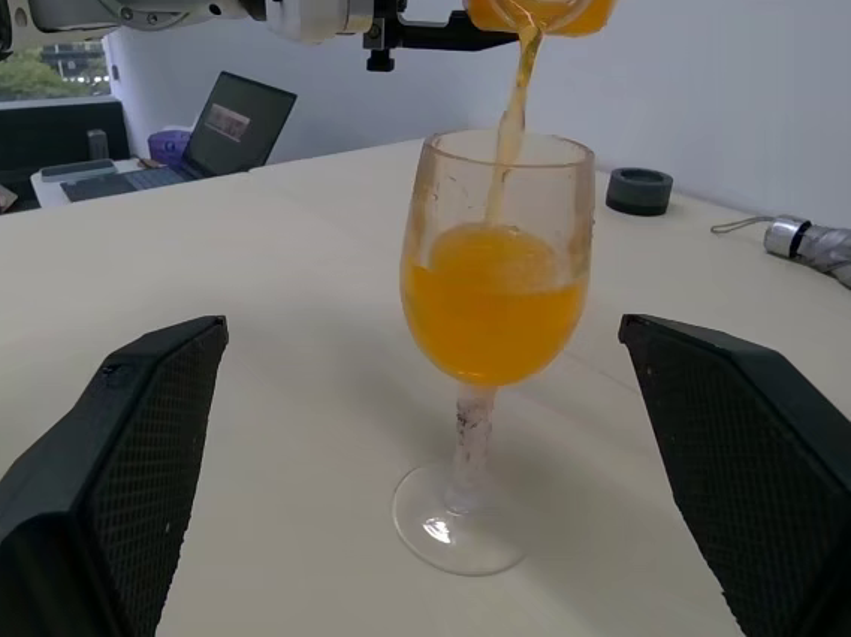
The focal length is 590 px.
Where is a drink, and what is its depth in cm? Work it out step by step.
Location: (494, 301)
Endpoints: (404, 305), (582, 305)
Apparent span = 582 - 404 = 178 px
True span ≈ 6.6 cm
Distance = focal length × true span / apparent span = 590 × 6.6 / 178 = 21.9 cm
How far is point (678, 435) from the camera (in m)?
0.086
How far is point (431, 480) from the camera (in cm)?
29.2
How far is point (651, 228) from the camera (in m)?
0.596
